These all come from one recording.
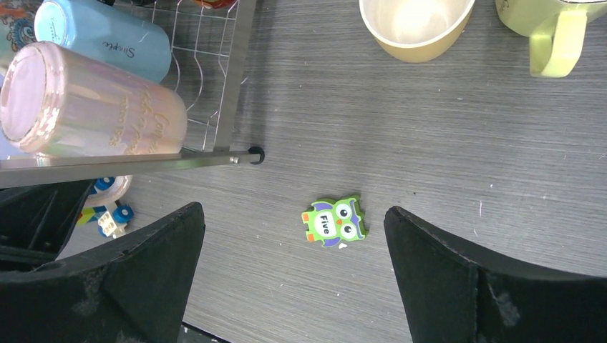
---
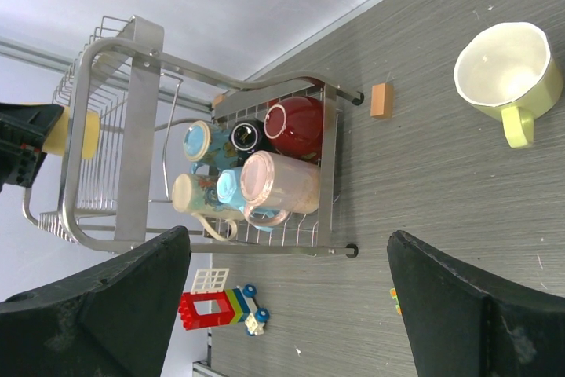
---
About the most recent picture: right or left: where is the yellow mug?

Right.

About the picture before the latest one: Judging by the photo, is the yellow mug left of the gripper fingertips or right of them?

Right.

